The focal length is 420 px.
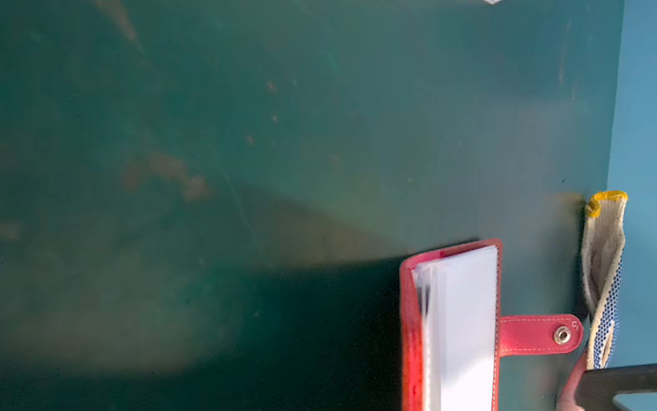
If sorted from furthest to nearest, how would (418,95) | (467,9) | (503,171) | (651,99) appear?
(651,99), (503,171), (467,9), (418,95)

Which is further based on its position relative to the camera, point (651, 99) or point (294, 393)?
point (651, 99)

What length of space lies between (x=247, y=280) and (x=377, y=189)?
0.165 ft

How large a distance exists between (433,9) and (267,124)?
85mm

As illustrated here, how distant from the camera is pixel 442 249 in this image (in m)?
0.157

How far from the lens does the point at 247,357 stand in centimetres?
9.3

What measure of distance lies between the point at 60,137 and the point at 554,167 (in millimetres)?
297

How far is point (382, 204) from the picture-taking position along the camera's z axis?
0.129 metres

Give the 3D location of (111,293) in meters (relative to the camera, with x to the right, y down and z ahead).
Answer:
(-0.034, 0.014, 0.075)

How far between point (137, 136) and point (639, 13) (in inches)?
26.92

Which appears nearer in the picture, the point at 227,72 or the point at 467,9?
the point at 227,72

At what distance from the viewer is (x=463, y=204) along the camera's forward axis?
0.173m

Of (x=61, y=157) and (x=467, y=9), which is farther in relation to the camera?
(x=467, y=9)

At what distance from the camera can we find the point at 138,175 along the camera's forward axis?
0.258ft

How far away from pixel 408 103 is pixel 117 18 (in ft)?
0.278

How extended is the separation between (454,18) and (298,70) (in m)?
0.087

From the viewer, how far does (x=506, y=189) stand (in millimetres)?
211

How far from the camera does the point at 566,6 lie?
0.943 ft

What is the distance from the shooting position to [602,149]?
445 mm

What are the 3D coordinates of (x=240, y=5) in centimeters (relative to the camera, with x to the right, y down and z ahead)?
(-1.6, -3.6, 9.3)

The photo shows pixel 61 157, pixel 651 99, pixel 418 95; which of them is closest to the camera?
pixel 61 157

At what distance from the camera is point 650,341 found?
0.495 metres

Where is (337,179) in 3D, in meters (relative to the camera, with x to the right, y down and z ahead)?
(0.003, -0.006, 0.114)
